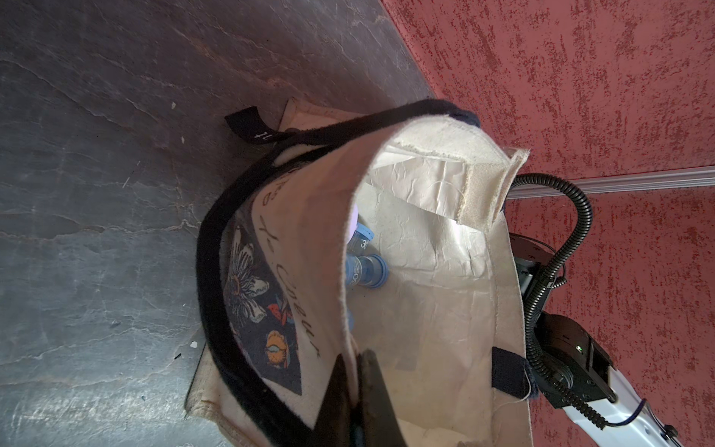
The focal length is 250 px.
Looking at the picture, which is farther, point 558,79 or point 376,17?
point 558,79

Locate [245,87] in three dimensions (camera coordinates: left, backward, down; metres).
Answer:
(0.124, -0.277, -0.141)

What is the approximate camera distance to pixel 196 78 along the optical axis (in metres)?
0.242

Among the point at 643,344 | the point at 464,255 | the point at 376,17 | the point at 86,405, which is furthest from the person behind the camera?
the point at 643,344

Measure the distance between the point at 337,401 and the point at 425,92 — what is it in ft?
1.969

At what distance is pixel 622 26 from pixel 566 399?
0.539 meters

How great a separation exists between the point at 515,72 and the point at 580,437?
0.809 metres

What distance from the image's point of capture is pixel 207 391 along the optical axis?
0.244 metres

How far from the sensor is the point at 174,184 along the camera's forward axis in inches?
9.07

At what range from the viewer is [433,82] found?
0.612 m

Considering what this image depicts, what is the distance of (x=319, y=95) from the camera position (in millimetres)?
352

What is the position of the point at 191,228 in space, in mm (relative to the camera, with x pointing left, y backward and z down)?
(158, -241, 5)

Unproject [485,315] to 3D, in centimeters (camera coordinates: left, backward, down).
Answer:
(-14.9, -30.0, 10.0)

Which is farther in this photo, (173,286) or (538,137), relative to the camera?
(538,137)

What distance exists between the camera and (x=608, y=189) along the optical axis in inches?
29.37

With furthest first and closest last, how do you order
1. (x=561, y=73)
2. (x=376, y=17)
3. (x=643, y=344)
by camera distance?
(x=643, y=344)
(x=561, y=73)
(x=376, y=17)

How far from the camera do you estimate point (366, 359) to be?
8.8cm

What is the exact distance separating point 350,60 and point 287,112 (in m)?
0.156

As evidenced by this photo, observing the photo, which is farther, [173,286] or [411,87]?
[411,87]

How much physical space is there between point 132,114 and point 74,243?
104 millimetres

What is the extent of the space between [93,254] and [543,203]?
41.84 inches

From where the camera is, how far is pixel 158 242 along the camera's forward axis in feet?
0.728

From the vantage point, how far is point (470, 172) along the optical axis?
0.733ft
